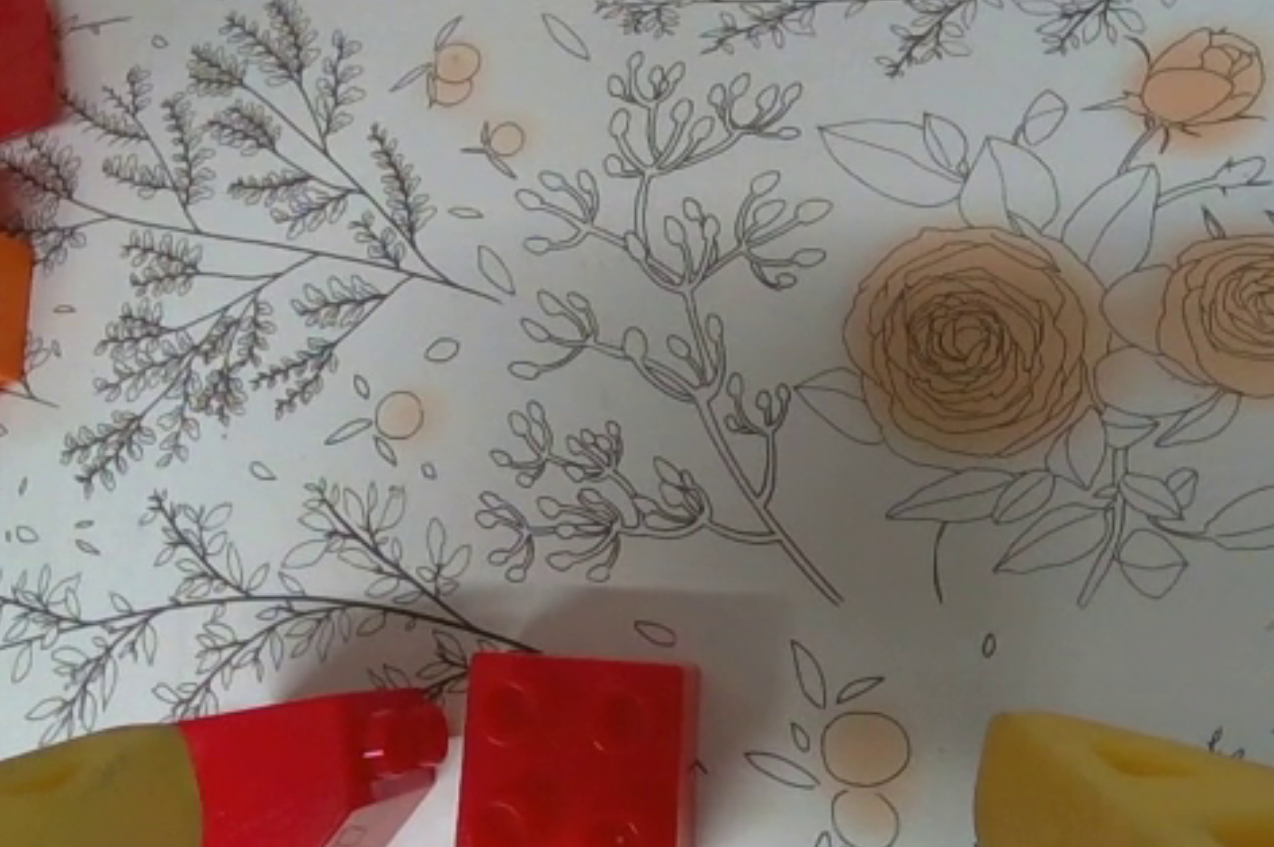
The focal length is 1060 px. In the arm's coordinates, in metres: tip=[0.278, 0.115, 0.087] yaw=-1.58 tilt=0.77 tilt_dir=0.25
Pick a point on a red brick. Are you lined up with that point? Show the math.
Red brick: pixel (576, 770)
Going straight down, the gripper lands at: (684, 742)
Gap right in the image ≈ -0.015 m
Gap up in the image ≈ -0.003 m
Image right, in the arm's axes = (cos(yaw), sin(yaw)) = (cos(-1.58), sin(-1.58)) = (-0.009, -1.000)
Image up, in the arm's axes = (-sin(yaw), cos(yaw)) = (1.000, -0.009)
Move = gap right * image right + gap up * image up = -0.015 * (-0.009, -1.000) + (-0.003) * (1.000, -0.009) = (-0.003, 0.015) m
New position = tip + move = (0.278, 0.115) + (-0.003, 0.015) = (0.275, 0.130) m
Distance to move = sqrt((-0.003)^2 + 0.015^2) = 0.015 m
Lined up (within 0.02 m)? 0.015 < 0.02, so yes
